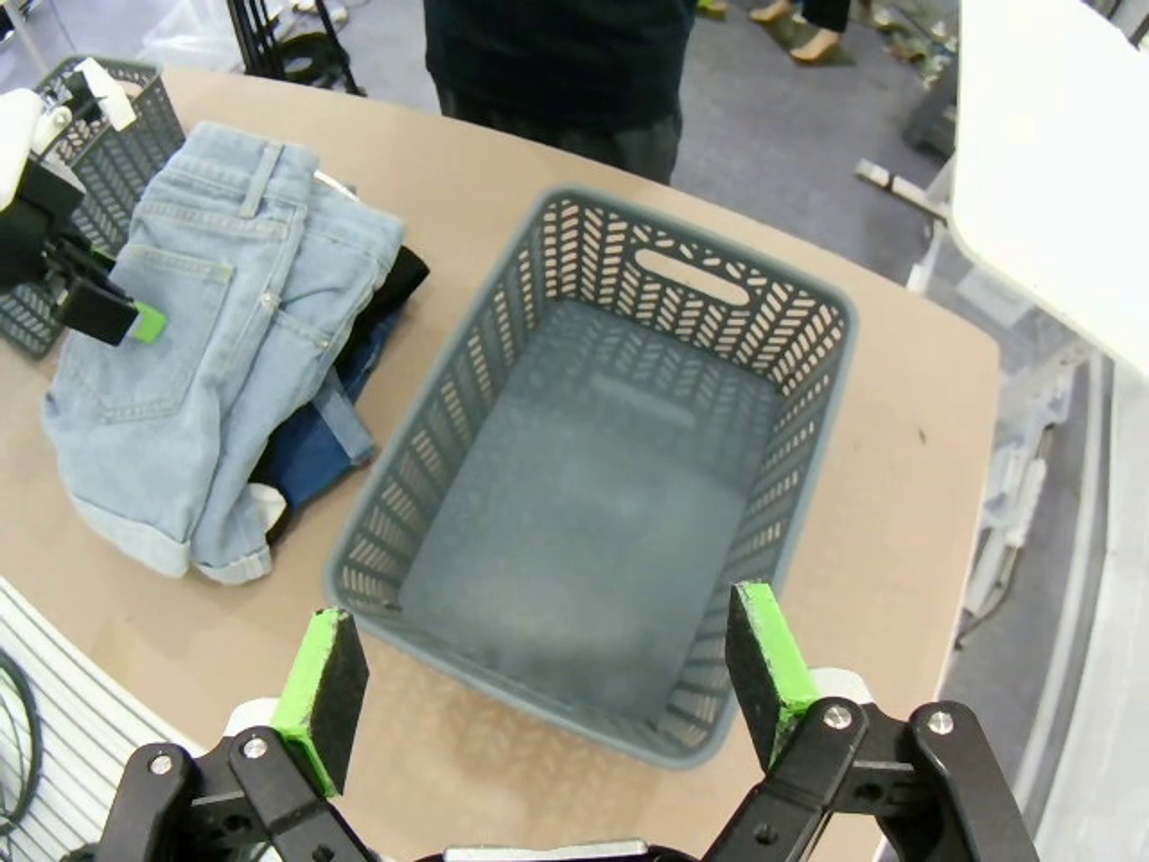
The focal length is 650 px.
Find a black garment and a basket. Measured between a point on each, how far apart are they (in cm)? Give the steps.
Black garment: pixel (643, 151), depth: about 75.2 cm
Basket: pixel (604, 457), depth: about 47.2 cm
Gap in the image plane: about 38.0 cm
Depth gap = 75.2 - 47.2 = 28.0 cm
Straight-line distance = sqrt(gap in the image plane^2 + depth gap^2) = sqrt(38.0^2 + 28.0^2) = 47.2 cm
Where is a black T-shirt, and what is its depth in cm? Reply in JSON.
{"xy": [580, 63], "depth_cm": 62.3}
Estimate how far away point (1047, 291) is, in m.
0.571
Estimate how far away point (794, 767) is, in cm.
8.2
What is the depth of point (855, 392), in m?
0.503
